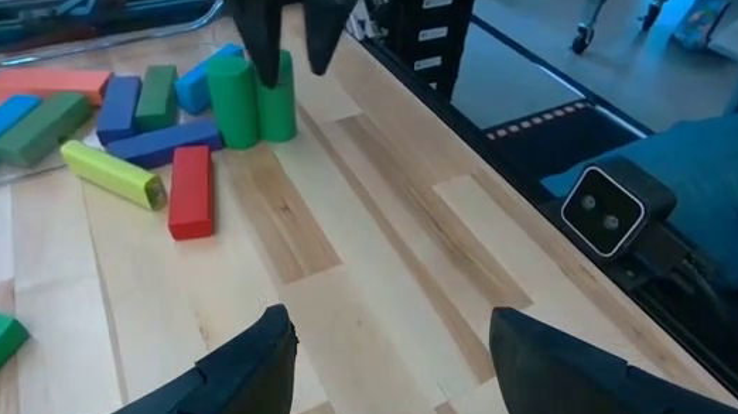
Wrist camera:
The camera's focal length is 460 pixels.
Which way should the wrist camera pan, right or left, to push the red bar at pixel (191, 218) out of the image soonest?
right
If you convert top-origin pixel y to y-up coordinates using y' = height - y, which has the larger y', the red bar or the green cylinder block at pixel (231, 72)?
the green cylinder block
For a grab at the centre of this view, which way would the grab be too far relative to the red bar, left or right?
right
